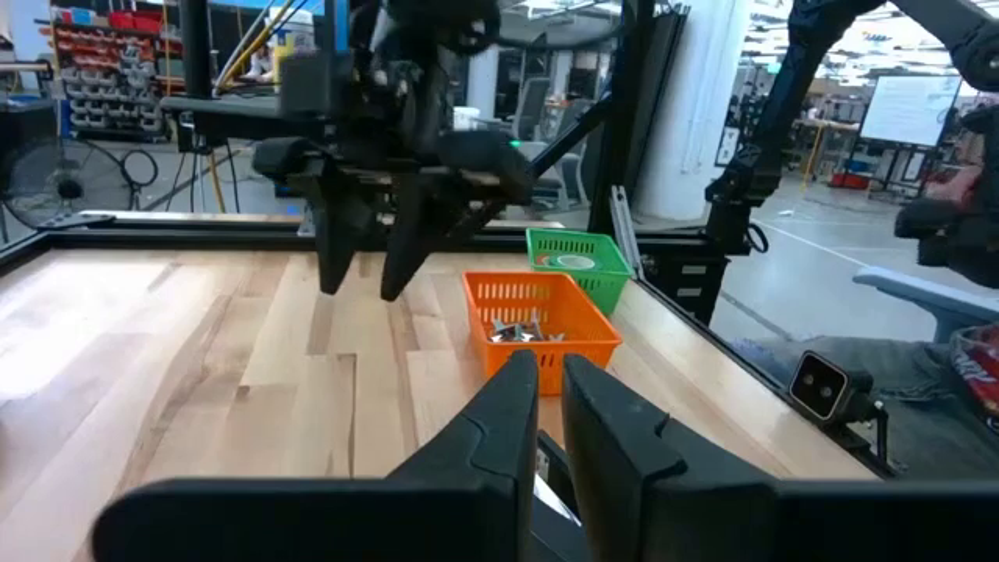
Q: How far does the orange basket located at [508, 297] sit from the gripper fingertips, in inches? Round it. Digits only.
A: 16
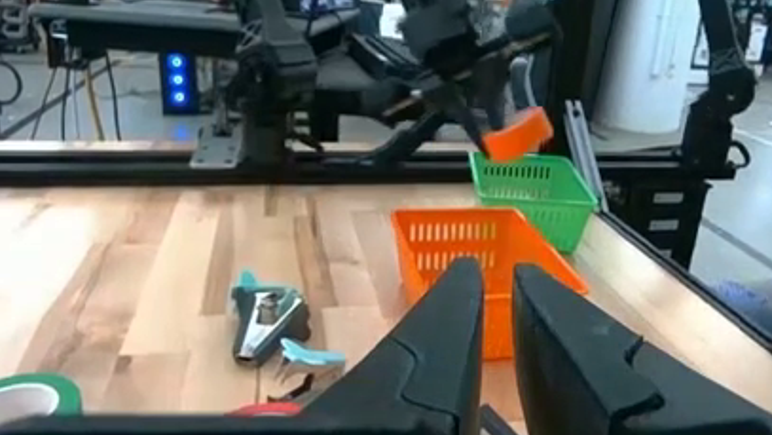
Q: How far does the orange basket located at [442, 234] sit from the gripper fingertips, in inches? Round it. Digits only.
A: 16
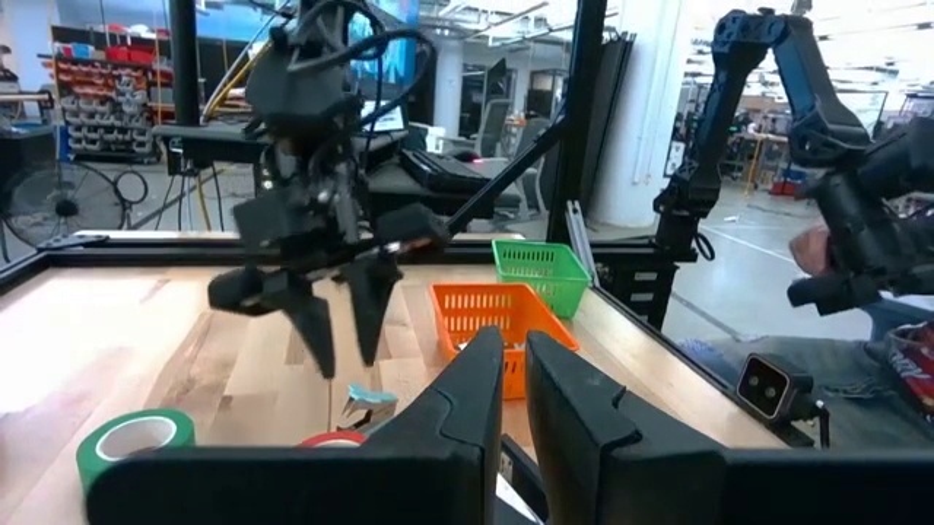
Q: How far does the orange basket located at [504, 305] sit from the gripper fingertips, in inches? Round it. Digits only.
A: 17
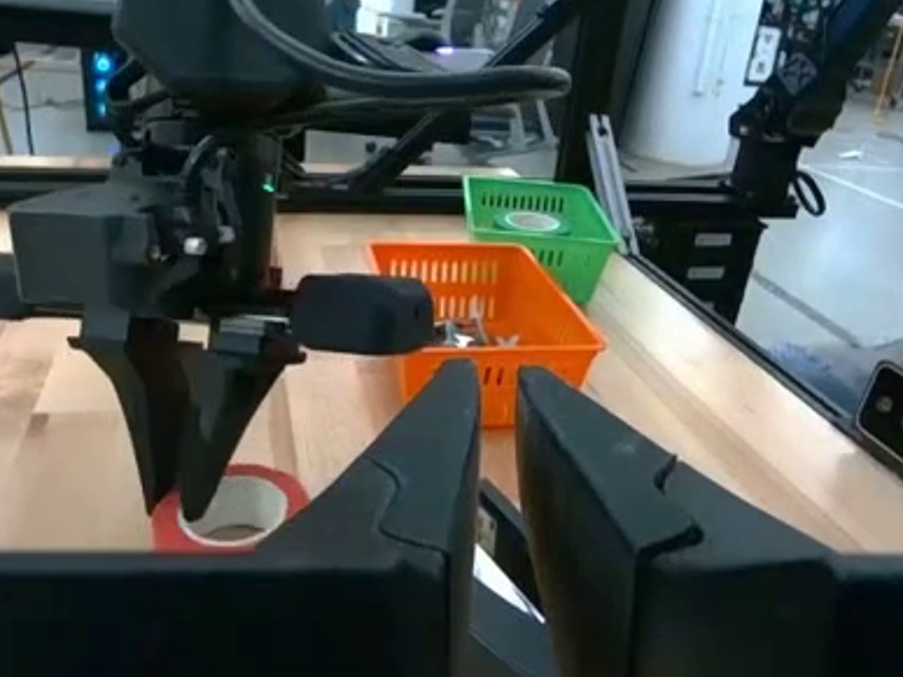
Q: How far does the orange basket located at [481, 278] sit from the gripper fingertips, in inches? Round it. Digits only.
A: 16
